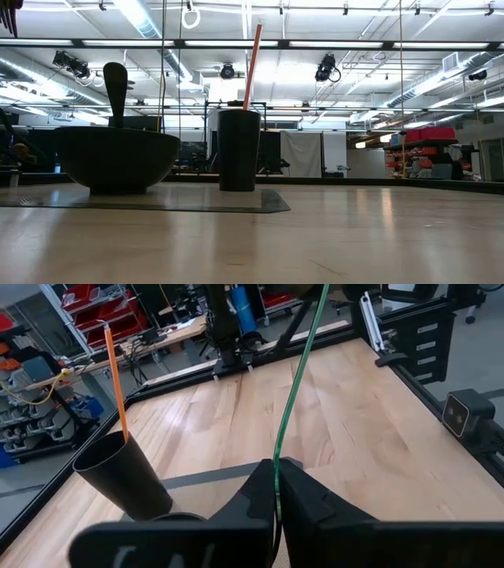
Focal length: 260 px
The direct distance between the surface at (63,396) and the surface at (285,320) works out to 3.41 m.
The range from the camera to the surface at (285,320) is 4.31 m.
Between the surface at (158,329) and the surface at (300,481), the greater distance from the camera belongs to the surface at (158,329).
